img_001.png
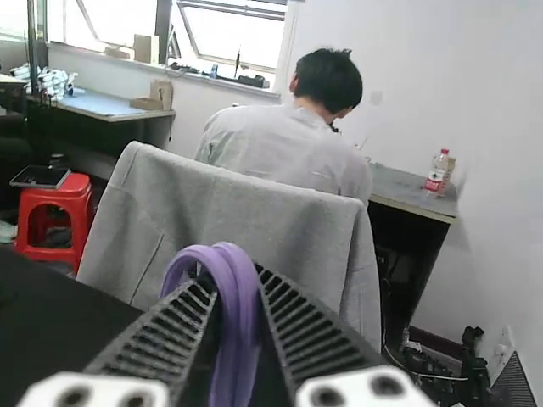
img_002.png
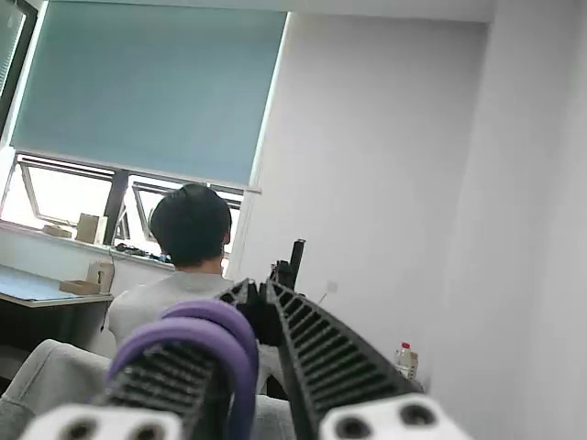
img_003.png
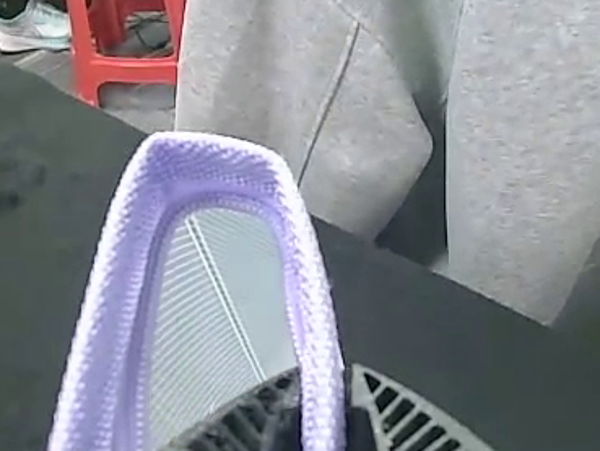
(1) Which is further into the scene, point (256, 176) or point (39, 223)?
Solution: That would be point (39, 223).
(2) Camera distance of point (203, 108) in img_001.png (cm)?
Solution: Depth: 251.8 centimeters.
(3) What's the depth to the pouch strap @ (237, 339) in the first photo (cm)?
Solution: It's 11.2 centimeters away.
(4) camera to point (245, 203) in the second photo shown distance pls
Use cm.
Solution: About 232.8 centimeters from the camera.
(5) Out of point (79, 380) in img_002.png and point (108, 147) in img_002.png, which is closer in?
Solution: Point (79, 380) in img_002.png is in front.
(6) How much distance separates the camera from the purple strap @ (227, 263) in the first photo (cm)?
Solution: I'd estimate 11.9 centimeters.
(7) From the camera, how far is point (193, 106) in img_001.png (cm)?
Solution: About 255.2 centimeters from the camera.
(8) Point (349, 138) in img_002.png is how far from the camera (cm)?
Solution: Close to 223.5 centimeters.
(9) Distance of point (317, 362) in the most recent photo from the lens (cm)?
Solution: It's about 13.5 centimeters away.
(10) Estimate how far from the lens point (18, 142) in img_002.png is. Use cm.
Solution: Point (18, 142) in img_002.png sits about 281.6 centimeters away.
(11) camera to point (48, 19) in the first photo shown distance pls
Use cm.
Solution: Depth: 270.1 centimeters.
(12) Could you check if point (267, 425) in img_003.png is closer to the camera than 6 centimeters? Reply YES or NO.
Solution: NO
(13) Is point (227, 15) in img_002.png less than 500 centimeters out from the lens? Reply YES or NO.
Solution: YES
